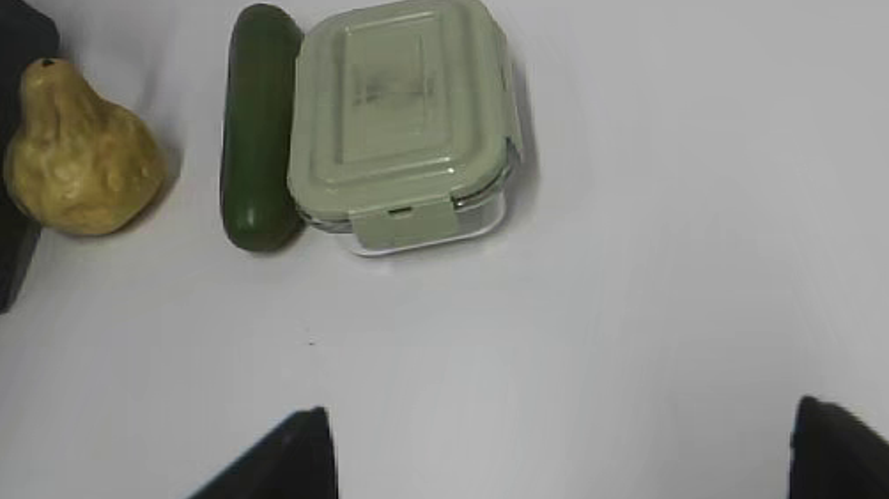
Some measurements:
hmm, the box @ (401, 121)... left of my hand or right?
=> Pretty sure it's left.
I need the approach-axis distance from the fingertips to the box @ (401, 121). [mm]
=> Approx. 296 millimeters.
